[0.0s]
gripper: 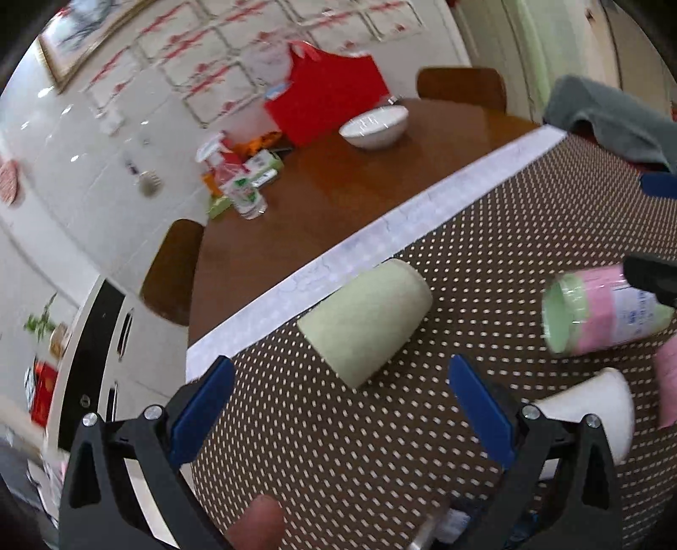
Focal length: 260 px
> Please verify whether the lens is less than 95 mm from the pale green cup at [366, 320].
no
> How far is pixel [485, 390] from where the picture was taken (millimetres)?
77 mm
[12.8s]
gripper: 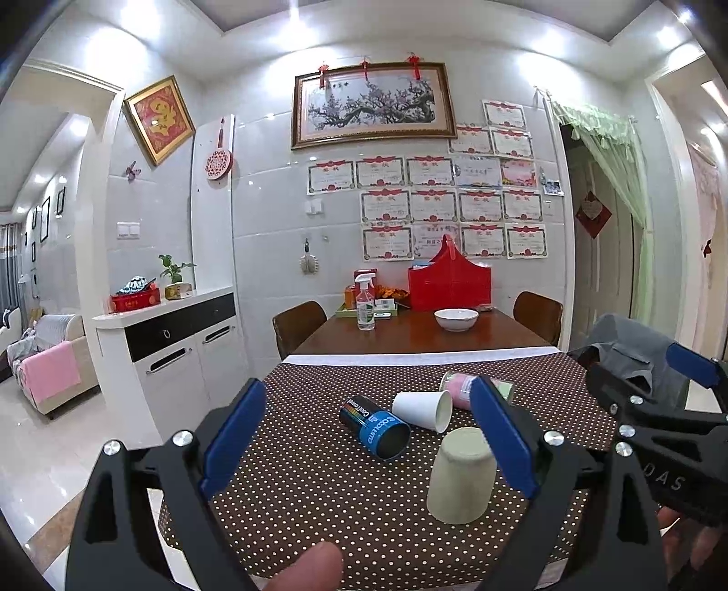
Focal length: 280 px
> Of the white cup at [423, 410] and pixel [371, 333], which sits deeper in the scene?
pixel [371, 333]
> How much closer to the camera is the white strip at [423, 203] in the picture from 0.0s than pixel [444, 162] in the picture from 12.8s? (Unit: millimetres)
1057 mm
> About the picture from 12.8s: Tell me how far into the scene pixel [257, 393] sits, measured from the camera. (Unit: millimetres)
104 mm
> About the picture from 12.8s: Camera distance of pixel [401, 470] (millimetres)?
351 mm
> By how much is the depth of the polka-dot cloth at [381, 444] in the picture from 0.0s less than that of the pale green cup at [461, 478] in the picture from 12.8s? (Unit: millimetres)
44 mm
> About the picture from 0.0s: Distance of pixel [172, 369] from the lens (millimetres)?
1057 mm
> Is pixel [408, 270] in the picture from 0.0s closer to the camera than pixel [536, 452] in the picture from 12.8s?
no
